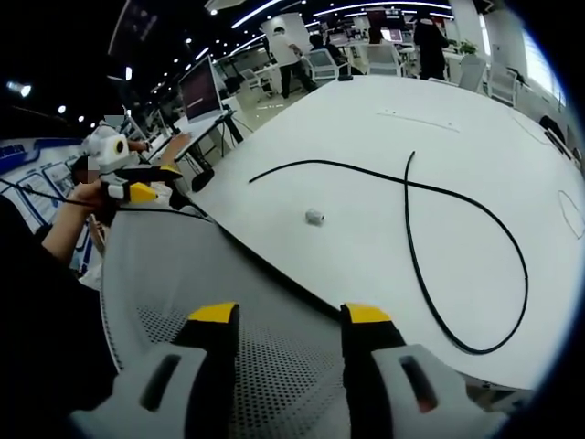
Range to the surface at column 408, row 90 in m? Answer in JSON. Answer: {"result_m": 0.606}
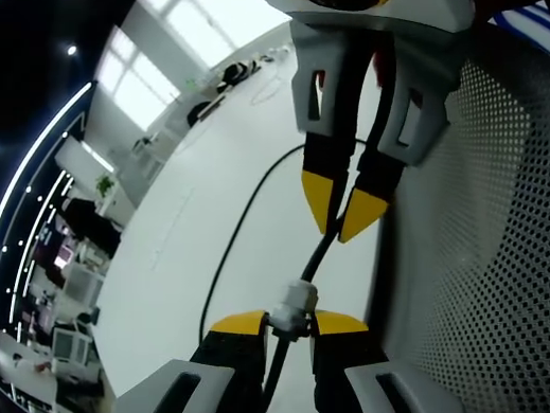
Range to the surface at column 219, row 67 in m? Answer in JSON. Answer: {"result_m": 2.327}
